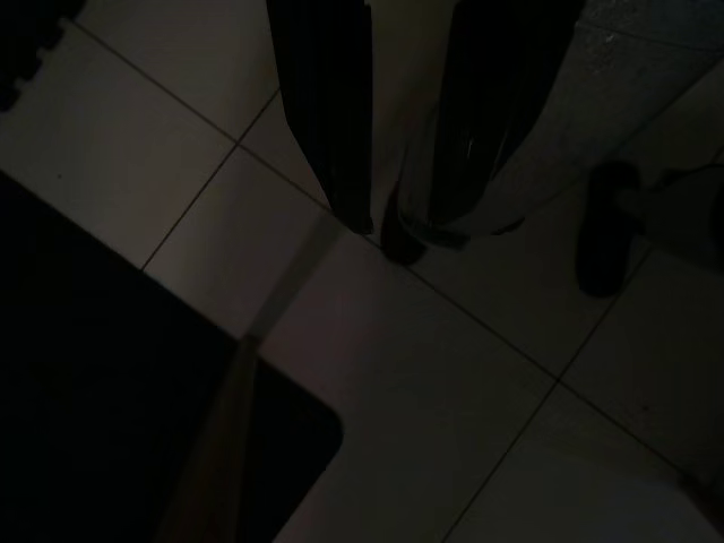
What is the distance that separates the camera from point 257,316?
66.7cm

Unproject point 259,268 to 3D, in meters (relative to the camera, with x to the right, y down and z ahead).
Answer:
(-0.153, -0.016, 0.666)

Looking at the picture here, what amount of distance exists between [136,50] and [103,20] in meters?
0.064

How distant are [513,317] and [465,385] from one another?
0.407 ft

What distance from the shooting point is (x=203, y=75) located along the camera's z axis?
25.99 inches

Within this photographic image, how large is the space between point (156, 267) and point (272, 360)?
0.220 meters

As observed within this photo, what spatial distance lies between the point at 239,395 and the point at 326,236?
0.275 m

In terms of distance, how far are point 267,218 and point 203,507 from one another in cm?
44.4

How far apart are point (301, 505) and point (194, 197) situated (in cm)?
49.0

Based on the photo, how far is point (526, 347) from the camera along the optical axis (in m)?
0.673

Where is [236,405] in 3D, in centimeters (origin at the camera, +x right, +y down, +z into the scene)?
(-12.8, 12.8, 45.7)

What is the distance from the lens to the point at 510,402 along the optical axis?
67.5cm

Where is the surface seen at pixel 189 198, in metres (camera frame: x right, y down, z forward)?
(-0.257, -0.120, 0.664)

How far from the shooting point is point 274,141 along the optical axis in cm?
66.3

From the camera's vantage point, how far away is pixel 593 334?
67.2cm

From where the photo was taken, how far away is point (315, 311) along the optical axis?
26.32 inches

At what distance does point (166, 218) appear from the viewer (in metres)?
0.665

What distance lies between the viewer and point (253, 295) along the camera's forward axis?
666 mm
